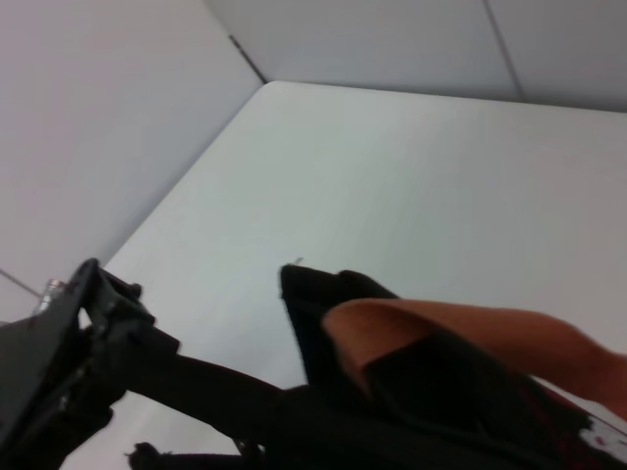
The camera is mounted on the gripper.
How far off is the spot at pixel (29, 100) from whoever took this picture? Tell me briefly.
Answer:
67.5 cm.
Check which of the spot at pixel (596, 77) and the spot at pixel (368, 167) is farther from the camera. Tell me briefly.
Answer:
That's the spot at pixel (368, 167).
Find the depth of the spot at pixel (20, 170). Tell me briefly.
Answer:
Looks like 68.8 cm.
Which is closer: the spot at pixel (102, 113), the spot at pixel (596, 16)? Tell me briefly.
Answer:
The nearer one is the spot at pixel (596, 16).
If you measured straight from the spot at pixel (596, 16) to the spot at pixel (29, 100) with a ruler, what would you get? Tell me briefly.
Answer:
Roughly 58.1 cm.
